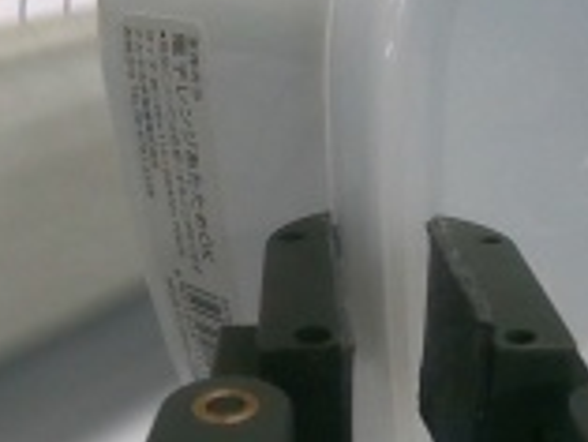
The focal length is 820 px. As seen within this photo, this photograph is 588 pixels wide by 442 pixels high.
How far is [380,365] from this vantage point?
4.86 inches

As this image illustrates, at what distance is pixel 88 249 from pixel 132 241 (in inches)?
0.72

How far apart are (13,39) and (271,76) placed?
29.6 centimetres

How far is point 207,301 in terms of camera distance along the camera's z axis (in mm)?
164

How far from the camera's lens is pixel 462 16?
0.13 m

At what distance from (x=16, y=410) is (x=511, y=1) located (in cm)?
21.4

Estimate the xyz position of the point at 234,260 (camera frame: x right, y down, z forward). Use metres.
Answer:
(-0.011, 0.008, 0.153)

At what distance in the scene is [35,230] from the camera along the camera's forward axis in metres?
0.32

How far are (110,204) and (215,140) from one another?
20.1cm

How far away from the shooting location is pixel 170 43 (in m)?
0.15

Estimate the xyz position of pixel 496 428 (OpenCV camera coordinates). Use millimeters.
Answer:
(21, 21, 80)

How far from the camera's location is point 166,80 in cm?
15.1

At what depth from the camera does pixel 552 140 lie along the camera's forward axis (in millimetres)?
169

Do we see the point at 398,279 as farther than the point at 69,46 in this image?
No

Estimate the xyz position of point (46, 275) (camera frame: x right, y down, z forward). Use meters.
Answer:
(-0.091, 0.021, 0.303)

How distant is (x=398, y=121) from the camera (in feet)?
0.36

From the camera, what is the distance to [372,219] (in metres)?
0.11

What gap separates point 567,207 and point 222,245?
77 millimetres
